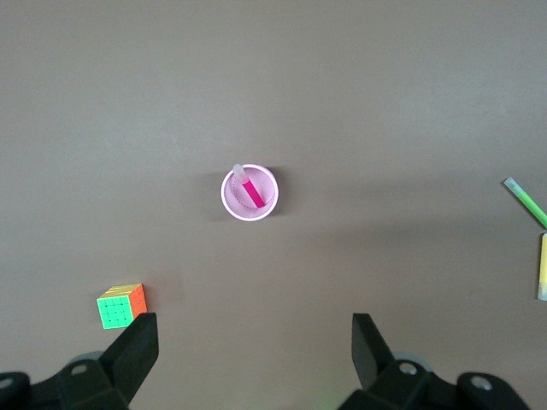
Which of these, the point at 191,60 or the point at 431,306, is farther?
the point at 431,306

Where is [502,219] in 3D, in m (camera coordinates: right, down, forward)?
(0.429, 0.020, 0.620)

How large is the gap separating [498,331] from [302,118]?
572 millimetres

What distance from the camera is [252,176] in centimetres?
60.6

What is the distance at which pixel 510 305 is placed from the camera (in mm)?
646

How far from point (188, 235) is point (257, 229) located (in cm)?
13.3

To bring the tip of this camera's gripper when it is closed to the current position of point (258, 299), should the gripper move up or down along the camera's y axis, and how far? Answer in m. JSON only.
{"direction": "down", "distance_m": 0.116}

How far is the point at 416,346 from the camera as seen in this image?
662 millimetres

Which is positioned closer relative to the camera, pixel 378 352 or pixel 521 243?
pixel 378 352

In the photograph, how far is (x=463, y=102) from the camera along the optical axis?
0.588m

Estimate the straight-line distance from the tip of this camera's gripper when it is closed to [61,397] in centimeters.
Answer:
8.7

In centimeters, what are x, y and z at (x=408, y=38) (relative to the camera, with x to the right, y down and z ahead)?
(23.1, -29.7, 57.2)

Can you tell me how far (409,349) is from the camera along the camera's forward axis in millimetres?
663

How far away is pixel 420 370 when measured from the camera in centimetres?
10.4

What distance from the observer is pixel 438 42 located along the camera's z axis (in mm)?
572

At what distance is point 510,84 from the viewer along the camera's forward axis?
0.581m

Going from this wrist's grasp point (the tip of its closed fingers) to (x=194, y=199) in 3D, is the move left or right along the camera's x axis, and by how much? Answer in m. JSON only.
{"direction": "left", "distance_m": 0.143}

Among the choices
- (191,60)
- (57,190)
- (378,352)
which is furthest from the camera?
(57,190)

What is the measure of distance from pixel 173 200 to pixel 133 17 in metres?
0.327

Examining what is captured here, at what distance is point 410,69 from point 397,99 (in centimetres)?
5.5

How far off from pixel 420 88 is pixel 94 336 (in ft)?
2.595

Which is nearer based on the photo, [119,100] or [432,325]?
[119,100]

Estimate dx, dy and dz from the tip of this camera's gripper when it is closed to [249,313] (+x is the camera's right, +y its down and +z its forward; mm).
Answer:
(-41, 147, 493)

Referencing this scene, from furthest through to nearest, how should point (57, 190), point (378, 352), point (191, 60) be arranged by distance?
point (57, 190) → point (191, 60) → point (378, 352)

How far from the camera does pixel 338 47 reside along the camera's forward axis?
576 millimetres

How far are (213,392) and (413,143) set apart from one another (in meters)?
0.637

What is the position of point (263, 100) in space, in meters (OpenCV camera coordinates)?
(-0.022, -0.194, 0.593)
